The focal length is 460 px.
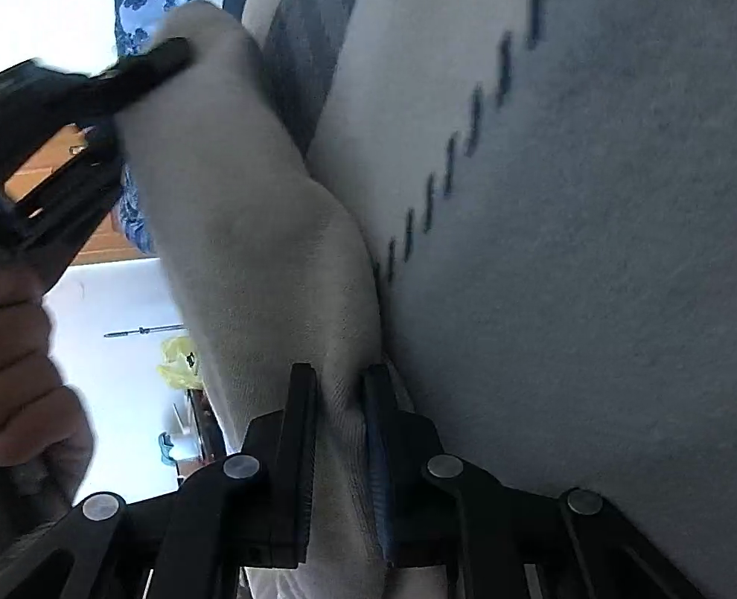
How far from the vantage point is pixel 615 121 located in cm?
5.9

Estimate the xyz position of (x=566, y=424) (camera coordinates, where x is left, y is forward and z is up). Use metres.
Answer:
(-0.037, 0.077, -0.024)

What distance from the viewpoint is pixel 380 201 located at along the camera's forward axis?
0.131 m

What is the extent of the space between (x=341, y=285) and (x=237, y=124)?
6.6cm

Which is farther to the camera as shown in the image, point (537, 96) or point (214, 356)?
point (214, 356)

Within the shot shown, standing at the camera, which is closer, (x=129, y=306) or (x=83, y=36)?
(x=83, y=36)

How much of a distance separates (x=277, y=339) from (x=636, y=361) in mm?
89

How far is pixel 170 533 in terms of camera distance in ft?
0.189

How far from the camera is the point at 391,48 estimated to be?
11.1cm

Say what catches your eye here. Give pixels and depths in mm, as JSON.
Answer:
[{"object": "bedspread", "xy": [675, 192], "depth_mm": 52}]

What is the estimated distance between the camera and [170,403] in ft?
6.758

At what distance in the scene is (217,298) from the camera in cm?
12.1

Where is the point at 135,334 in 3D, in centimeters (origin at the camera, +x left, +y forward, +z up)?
(122.1, 219.1, -20.6)

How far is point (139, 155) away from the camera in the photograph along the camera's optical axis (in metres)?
0.147

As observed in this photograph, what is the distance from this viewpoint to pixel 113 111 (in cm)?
15.0

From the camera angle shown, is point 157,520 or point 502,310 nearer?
point 157,520

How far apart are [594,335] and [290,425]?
6.3 cm

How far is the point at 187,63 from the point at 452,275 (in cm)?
14.1
